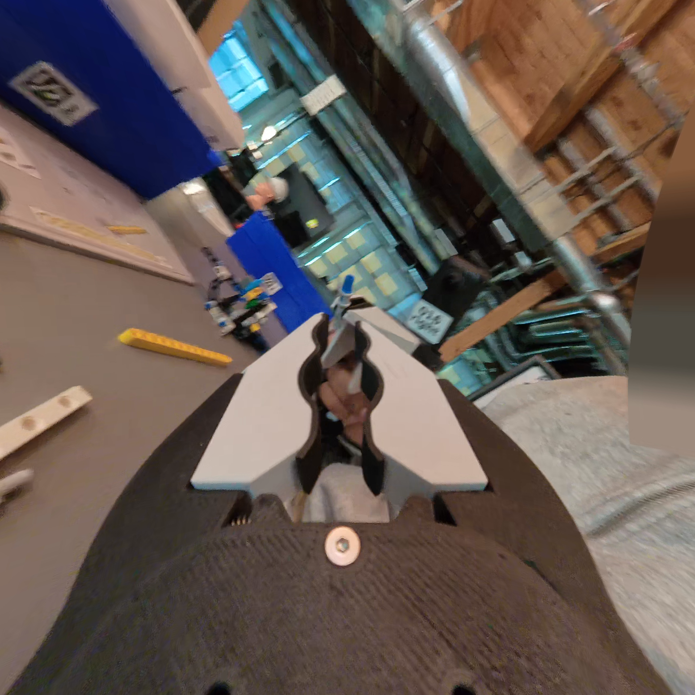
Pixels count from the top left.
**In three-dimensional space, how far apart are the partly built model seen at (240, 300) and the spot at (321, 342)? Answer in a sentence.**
The real-world distance between the partly built model seen at (240, 300) and the spot at (321, 342) is approximately 25.7 cm.

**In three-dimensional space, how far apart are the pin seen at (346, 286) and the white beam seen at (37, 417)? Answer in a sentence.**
The real-world distance between the pin seen at (346, 286) and the white beam seen at (37, 417) is approximately 13.5 cm.

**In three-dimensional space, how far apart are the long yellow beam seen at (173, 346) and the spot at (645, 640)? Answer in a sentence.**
The real-world distance between the long yellow beam seen at (173, 346) and the spot at (645, 640) is approximately 30.5 cm.

